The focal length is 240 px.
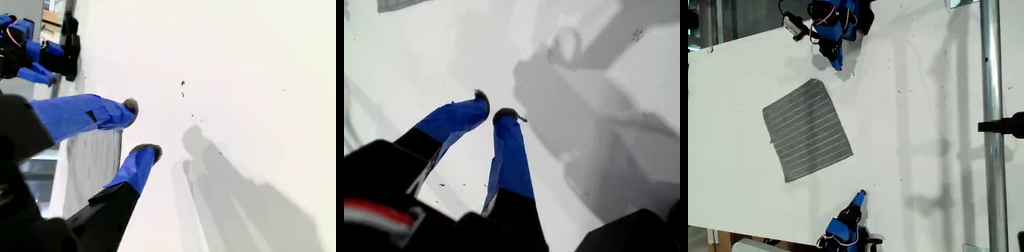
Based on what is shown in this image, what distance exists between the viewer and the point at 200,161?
14.3 centimetres

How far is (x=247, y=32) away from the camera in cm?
12.5

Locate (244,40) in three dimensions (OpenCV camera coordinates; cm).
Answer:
(3.9, -4.5, 12.6)

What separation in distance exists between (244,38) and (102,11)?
398 mm

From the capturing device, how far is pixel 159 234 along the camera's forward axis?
0.17 m

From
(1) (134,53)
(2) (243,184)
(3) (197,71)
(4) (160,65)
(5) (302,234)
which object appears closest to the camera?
(5) (302,234)

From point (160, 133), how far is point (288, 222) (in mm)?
115

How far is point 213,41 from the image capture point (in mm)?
147

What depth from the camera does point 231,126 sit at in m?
0.13

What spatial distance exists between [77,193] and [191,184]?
350 mm

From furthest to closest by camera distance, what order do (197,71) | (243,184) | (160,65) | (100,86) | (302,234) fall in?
(100,86) > (160,65) > (197,71) > (243,184) > (302,234)

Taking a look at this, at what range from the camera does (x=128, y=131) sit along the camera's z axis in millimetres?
252

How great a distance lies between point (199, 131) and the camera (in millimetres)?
148

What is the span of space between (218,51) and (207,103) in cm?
3.1

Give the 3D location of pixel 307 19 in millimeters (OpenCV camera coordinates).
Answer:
(56, -43, 97)

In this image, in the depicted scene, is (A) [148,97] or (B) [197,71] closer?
(B) [197,71]

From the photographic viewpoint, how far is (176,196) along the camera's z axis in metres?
0.16

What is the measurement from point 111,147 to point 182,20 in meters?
0.17

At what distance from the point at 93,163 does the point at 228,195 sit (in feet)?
0.92

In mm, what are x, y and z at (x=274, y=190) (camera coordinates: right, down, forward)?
(44, 28, 101)

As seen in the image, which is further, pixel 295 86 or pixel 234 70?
pixel 234 70

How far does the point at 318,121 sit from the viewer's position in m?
0.09

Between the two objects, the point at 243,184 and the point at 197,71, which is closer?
the point at 243,184
